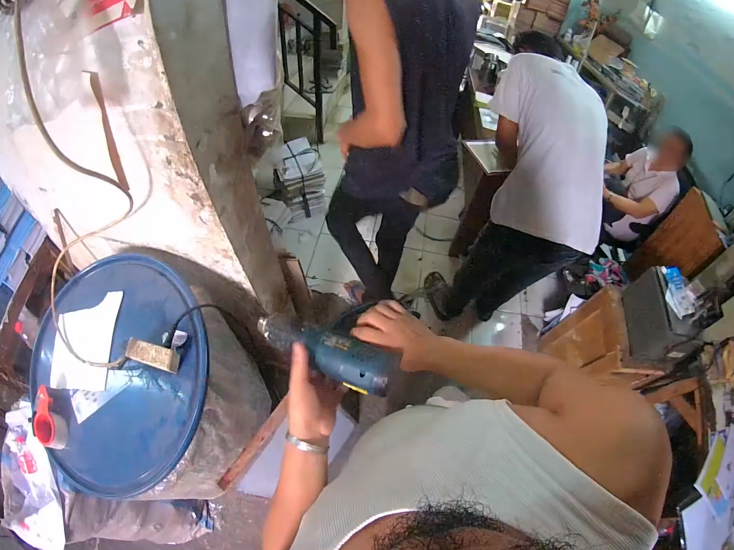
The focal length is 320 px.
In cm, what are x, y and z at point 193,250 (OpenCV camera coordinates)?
(-39.8, -5.8, 66.3)

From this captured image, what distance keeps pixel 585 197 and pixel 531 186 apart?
17.6 centimetres

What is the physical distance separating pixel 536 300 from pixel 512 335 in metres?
0.269

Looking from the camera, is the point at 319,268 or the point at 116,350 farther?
the point at 319,268

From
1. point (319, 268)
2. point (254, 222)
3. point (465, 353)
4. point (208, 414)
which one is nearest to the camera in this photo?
point (465, 353)

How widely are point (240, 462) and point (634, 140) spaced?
2.762 m

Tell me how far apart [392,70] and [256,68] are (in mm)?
232

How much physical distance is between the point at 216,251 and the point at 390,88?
18.89 inches

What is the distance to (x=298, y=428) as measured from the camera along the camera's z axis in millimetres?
407

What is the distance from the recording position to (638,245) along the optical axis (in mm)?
1104

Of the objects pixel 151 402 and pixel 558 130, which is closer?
pixel 151 402

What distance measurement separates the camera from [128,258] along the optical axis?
2.103 feet

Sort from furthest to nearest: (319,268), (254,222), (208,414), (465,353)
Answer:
(319,268) > (254,222) > (208,414) > (465,353)

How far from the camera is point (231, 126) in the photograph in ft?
1.598

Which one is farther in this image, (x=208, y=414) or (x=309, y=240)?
(x=309, y=240)

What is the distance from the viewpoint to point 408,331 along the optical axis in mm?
501

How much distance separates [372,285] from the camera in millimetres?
1232

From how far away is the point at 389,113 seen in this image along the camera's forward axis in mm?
523

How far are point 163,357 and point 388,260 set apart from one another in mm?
860

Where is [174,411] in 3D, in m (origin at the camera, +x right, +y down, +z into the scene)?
(-0.369, 0.256, 0.492)

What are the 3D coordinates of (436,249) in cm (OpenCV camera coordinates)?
(36.6, -13.9, 168.5)

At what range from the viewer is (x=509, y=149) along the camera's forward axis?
927 mm

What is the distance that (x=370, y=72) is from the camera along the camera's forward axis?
0.474 metres
